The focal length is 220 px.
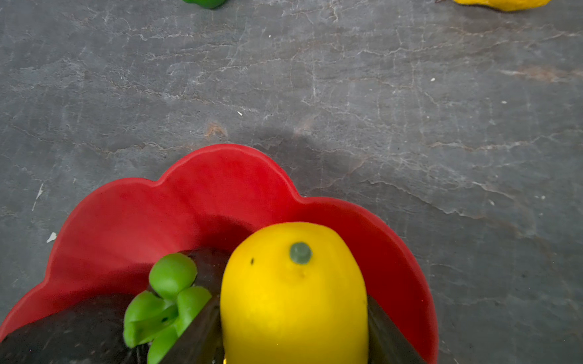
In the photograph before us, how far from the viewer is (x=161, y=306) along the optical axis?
10.5cm

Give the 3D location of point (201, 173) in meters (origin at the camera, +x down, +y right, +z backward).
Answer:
(-0.005, -0.055, -0.134)

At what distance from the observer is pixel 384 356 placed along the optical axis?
66mm

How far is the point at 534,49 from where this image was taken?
6.11 inches

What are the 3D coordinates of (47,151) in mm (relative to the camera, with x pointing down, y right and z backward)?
(-29, -244, -219)

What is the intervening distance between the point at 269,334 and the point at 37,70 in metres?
0.369

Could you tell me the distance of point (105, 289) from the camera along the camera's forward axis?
0.150 metres

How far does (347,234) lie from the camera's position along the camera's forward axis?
114 mm

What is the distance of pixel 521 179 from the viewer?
0.143 m

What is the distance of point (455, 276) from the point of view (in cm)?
13.9

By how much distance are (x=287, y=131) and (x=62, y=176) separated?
0.220 metres

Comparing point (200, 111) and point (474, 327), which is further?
point (200, 111)

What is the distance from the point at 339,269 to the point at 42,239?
0.276m

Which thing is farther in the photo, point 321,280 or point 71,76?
point 71,76

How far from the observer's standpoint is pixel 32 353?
0.355 ft

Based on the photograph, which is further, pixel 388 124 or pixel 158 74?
pixel 158 74

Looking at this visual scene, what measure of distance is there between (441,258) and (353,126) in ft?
0.332

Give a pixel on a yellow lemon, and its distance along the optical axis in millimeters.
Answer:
(293, 292), 63 millimeters
